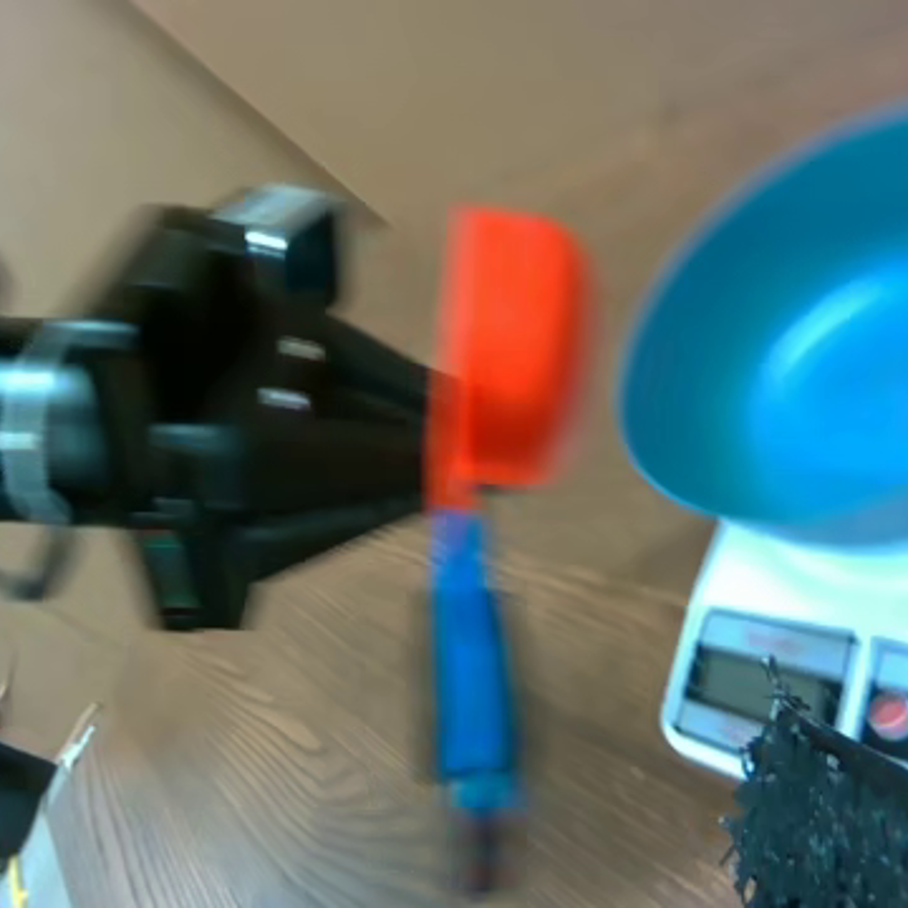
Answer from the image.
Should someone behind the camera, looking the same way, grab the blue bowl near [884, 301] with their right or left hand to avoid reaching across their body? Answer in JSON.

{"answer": "right"}

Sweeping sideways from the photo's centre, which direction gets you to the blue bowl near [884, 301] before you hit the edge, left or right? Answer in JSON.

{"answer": "right"}

